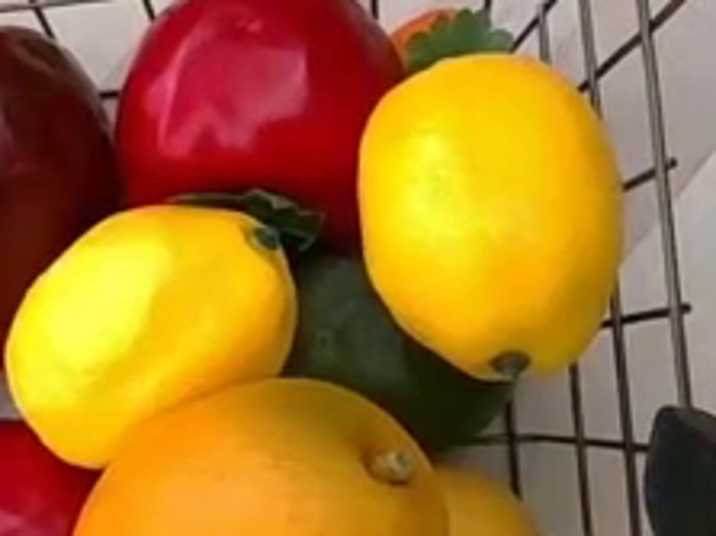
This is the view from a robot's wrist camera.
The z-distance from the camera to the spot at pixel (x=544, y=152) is 19.0 centimeters.
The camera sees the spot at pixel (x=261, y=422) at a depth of 18.1 centimeters.
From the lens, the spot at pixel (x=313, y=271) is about 22.1 centimeters away.
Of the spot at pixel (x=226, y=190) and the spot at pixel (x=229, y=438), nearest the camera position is the spot at pixel (x=229, y=438).
